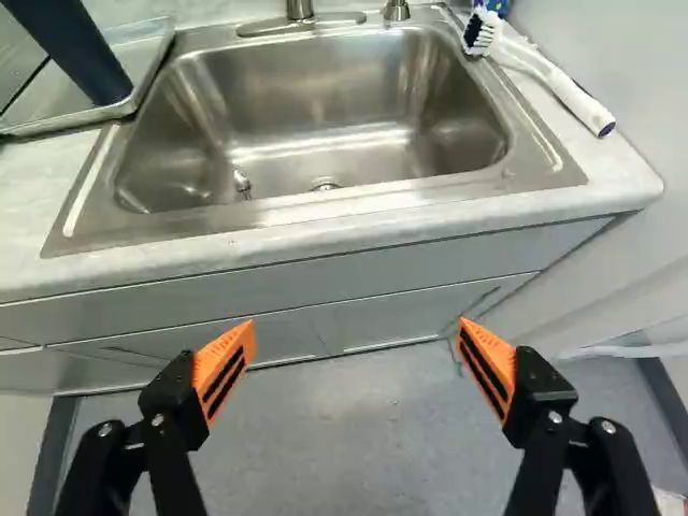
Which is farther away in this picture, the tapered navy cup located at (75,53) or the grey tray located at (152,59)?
grey tray
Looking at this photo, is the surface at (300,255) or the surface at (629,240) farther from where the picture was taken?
surface at (629,240)
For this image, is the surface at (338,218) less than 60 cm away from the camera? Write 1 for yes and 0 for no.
1
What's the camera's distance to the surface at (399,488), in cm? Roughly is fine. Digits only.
86
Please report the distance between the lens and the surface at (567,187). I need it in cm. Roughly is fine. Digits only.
29
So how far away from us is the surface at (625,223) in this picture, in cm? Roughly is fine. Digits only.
34
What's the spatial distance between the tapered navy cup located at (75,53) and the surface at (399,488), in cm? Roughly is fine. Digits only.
129
